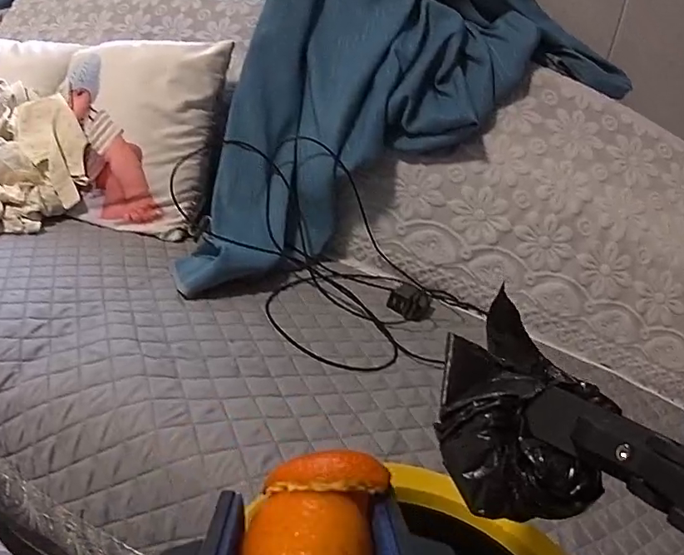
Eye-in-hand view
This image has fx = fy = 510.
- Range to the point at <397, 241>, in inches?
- Looks like 35.8 inches.
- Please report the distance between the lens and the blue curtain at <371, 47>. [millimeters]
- 851 millimeters.
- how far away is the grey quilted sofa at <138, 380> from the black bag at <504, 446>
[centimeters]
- Around 43.4 centimeters, point to point.
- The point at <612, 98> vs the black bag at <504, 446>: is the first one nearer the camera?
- No
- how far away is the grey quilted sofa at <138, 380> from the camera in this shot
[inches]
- 19.5 inches, roughly.
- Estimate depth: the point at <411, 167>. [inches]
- Looks like 34.5 inches.
